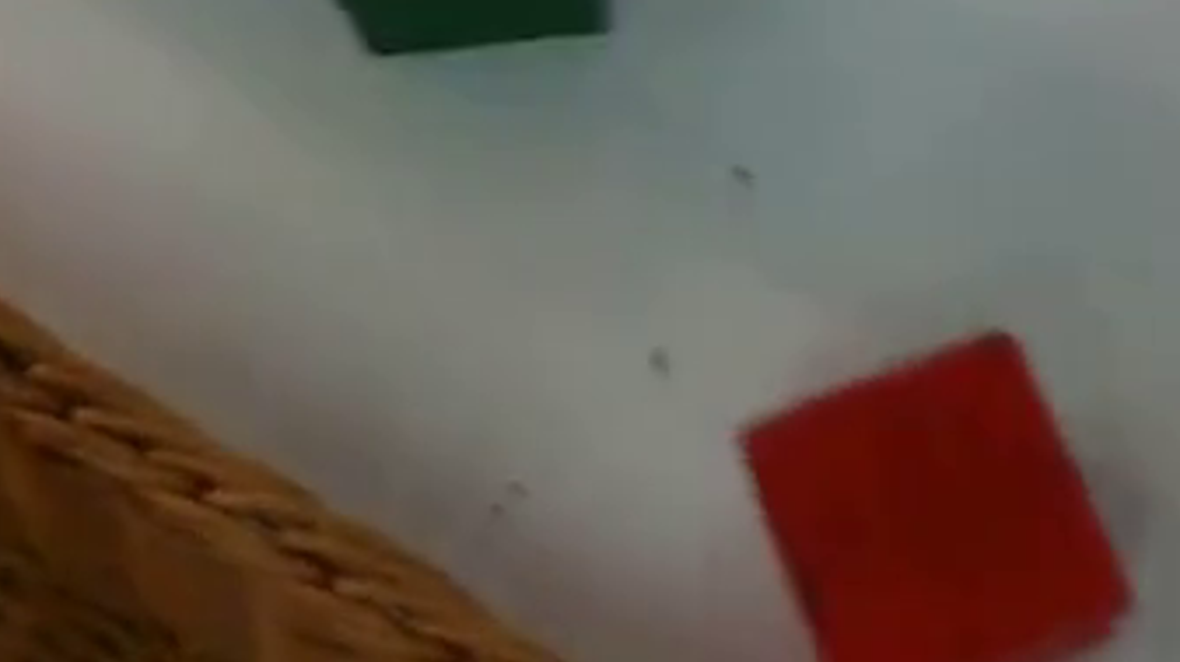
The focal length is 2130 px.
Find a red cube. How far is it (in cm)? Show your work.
Position in the image: (933, 520)
Edge pixels: (797, 584), (1077, 472)
Size in pixels = sqrt((1077 - 797)^2 + (584 - 472)^2) = 302 px
True size: about 4.8 cm
Depth = focal length * true size / size in pixels = 2130 * 4.8 / 302 = 33.9 cm
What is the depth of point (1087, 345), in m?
0.394
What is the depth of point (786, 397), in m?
0.396
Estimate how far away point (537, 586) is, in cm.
38.8
